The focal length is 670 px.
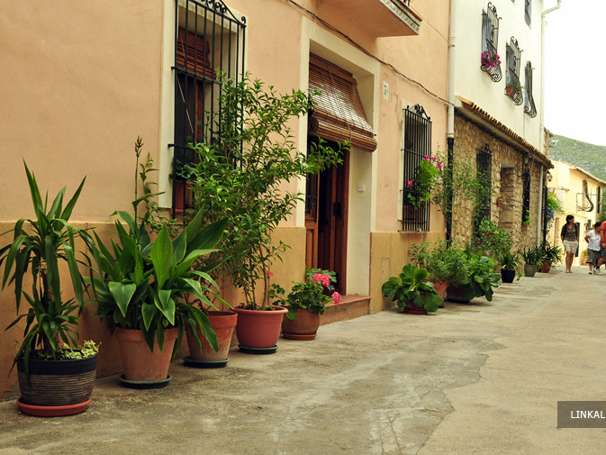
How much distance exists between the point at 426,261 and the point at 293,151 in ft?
11.3

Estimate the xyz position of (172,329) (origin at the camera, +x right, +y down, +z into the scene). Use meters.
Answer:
(-0.81, 0.63, 4.19)

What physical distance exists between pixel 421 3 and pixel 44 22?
643 cm

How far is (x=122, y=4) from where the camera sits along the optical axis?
4487 millimetres

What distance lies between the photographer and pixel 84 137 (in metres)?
4.23

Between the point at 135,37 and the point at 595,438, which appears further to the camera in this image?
the point at 135,37

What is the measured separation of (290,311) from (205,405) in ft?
7.30

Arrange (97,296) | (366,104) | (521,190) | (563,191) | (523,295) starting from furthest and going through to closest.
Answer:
(563,191)
(521,190)
(523,295)
(366,104)
(97,296)

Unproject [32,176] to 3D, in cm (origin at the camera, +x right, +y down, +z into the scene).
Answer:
(-146, -28, 367)

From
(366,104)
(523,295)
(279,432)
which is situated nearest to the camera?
(279,432)

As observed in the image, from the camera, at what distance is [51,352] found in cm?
358

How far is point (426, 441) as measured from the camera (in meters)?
3.22

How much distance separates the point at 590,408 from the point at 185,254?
261 cm

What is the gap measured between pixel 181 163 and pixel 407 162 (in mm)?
4761

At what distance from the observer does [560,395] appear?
13.7 ft

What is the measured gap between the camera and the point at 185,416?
140 inches

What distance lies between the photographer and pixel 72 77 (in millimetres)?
4132

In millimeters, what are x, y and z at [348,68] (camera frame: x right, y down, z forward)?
(541, -1876, 7880)

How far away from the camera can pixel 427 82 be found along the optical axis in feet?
32.0

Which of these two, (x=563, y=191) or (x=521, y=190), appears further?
(x=563, y=191)

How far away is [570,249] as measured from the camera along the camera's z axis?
17650 mm

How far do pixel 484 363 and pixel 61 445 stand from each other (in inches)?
130
